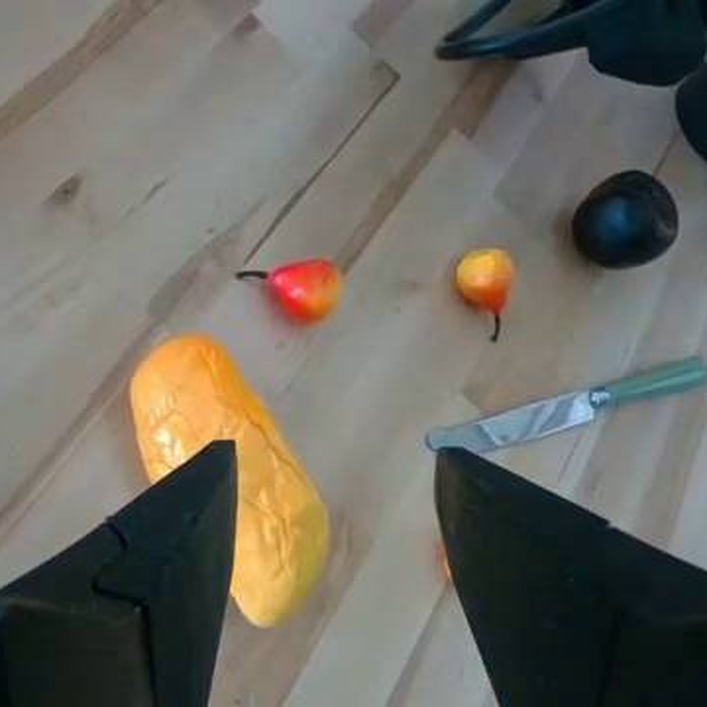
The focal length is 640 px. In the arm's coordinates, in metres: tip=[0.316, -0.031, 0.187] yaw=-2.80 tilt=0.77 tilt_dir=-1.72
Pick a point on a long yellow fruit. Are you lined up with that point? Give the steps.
Long yellow fruit: at (199, 405)
Going straight down, the gripper lands at: (126, 527)
Gap right in the image ≈ 0.014 m
Gap up in the image ≈ 0.042 m
Image right, in the arm's axes = (cos(yaw), sin(yaw)) = (cos(-2.80), sin(-2.80)) = (-0.942, -0.335)
Image up, in the arm's axes = (-sin(yaw), cos(yaw)) = (0.335, -0.942)
Move = gap right × image right + gap up × image up = 0.014 × (-0.942, -0.335) + 0.042 × (0.335, -0.942) = (0.001, -0.044) m
Target = tip + move = (0.316, -0.031) + (0.001, -0.044) = (0.317, -0.075) m
Length of the move = √(0.001² + (-0.044)²) = 0.044 m
Lined up (within 0.02 m)? 0.044 ≥ 0.02, so no
